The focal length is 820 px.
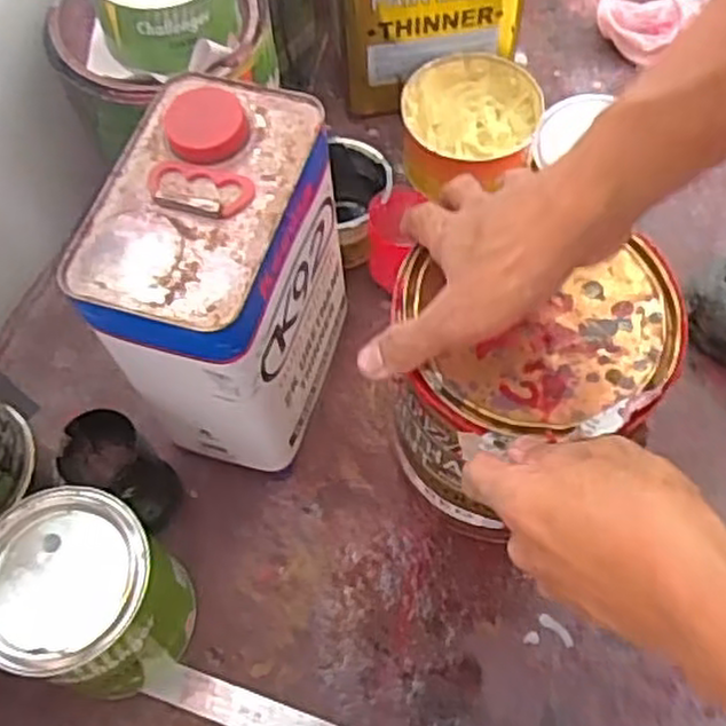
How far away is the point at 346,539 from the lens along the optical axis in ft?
2.06

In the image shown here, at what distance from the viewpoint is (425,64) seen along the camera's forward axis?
0.75 metres

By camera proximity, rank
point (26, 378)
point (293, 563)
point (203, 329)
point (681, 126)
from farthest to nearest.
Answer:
point (26, 378) → point (293, 563) → point (203, 329) → point (681, 126)

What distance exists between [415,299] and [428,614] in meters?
0.25

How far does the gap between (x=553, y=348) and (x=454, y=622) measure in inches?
9.51

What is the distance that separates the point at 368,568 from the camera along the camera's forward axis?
619 mm

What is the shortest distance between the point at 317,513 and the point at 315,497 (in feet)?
0.04

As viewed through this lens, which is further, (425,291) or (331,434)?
(331,434)

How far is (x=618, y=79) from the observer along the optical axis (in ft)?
2.67

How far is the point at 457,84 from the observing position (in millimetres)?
764

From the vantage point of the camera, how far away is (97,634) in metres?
0.48

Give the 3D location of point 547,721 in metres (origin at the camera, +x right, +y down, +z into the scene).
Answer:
(0.127, 0.246, 0.571)

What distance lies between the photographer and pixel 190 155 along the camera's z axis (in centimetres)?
48.0

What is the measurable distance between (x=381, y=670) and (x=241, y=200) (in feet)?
1.12

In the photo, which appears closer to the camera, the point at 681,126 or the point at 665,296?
the point at 681,126

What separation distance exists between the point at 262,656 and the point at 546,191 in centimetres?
40.4

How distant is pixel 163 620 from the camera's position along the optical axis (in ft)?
1.88

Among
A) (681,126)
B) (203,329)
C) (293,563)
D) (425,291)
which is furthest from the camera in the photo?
(293,563)

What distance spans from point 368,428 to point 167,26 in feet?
1.09

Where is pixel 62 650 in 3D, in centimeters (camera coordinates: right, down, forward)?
(-17.2, 16.5, 47.9)

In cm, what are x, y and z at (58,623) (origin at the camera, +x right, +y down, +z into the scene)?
(-17.8, 15.3, 48.9)

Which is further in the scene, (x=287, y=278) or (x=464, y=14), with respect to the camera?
(x=464, y=14)

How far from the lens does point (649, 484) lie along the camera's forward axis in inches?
13.07
